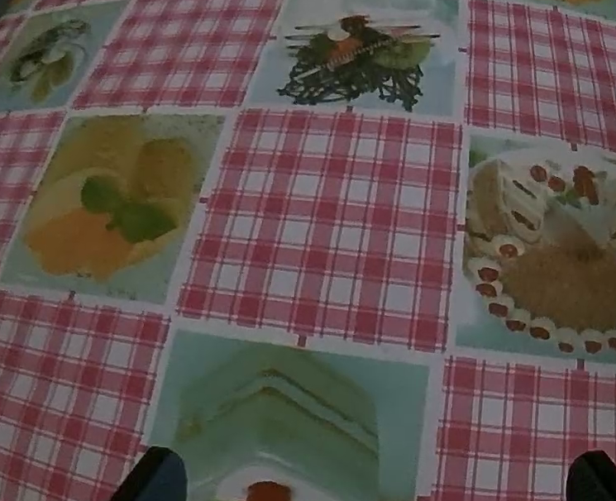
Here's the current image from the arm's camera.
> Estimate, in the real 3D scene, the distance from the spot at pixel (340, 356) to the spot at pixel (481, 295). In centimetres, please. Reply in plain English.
My estimate is 6.8 centimetres.
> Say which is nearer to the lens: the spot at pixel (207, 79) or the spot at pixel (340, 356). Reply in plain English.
I'd say the spot at pixel (340, 356).
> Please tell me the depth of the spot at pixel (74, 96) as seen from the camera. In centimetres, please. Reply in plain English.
About 30.9 centimetres from the camera.
